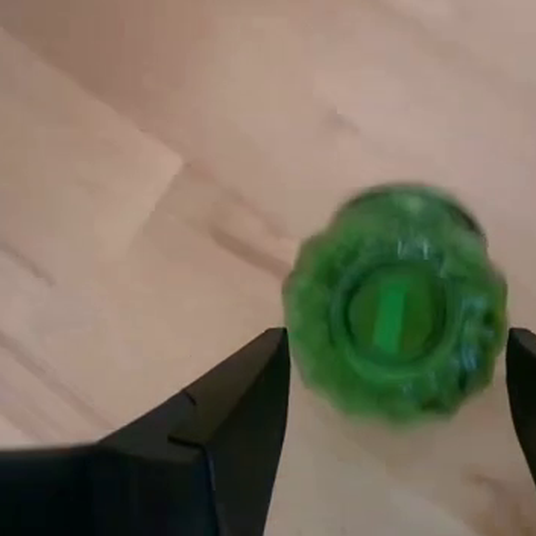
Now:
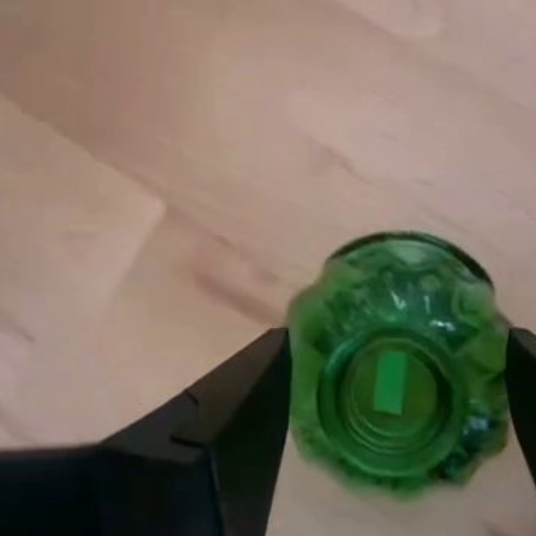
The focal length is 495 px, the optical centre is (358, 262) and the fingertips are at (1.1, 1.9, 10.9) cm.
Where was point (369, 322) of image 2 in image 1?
[375, 259]
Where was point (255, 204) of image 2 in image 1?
[270, 164]
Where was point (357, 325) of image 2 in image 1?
[365, 260]
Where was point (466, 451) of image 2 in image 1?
[457, 384]
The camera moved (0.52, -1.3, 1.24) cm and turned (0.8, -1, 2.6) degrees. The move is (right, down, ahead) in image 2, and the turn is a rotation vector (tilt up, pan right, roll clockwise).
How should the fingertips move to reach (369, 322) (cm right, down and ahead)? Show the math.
Match in image 1: (375, 259)
Lens distortion: small
Corrected for the turn = (375, 259) rotated by (-0.8, 1, -2.6) degrees = (384, 265)
Shift in y = 265 - 322 = -57 px
Pixels from centre = 265 - 262 = 3 px
Depth = (focal length × move down - pixels from centre × move ahead) / shift = (495 × (-1.3) - 3 × 1.24) / (-57) = (-643.5 - 3.72) / (-57) = -647.22 / (-57) = 11.4 cm
Right of the camera = (x - centre x) × depth / focal length = (369 - 358) × 11.4 / 495 = 0.3 cm
Down from the camera = (y - centre y) × depth / focal length = (322 - 262) × 11.4 / 495 = 1.4 cm
From the fingertips = (right, down, depth) - fingertips = (0.3, 1.4, 11.4) - (1.1, 1.9, 10.9) = (-0.8, -0.5, 0.5) cm
Between the fingers? maybe
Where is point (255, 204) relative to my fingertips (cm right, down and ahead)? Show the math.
Match in image 1: (270, 164)
Lens distortion: small
Corrected for the turn = (270, 164) rotated by (-0.8, 1, -2.6) degrees = (275, 175)
Shift in y = 175 - 204 = -29 px
Pixels from centre = 175 - 262 = -87 px
Depth = (focal length × move down - pixels from centre × move ahead) / shift = (495 × (-1.3) - (-87) × 1.24) / (-29) = (-643.5 - (-107.88)) / (-29) = -535.62 / (-29) = 18.5 cm
Right of the camera = (x - centre x) × depth / focal length = (255 - 358) × 18.5 / 495 = -3.8 cm
Down from the camera = (y - centre y) × depth / focal length = (204 - 262) × 18.5 / 495 = -2.2 cm
From the fingertips = (right, down, depth) - fingertips = (-3.8, -2.2, 18.5) - (1.1, 1.9, 10.9) = (-4.9, -4.1, 7.6) cm
Between the fingers? no
